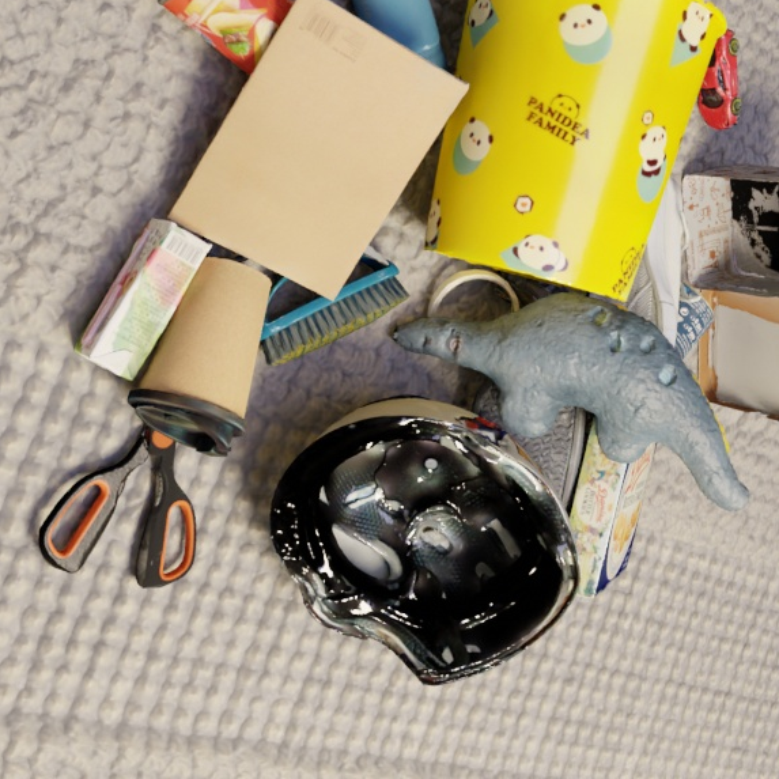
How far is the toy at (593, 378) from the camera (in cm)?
111.6
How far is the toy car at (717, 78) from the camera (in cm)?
130.4
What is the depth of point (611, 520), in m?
1.218
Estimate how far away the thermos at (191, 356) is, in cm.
98.1
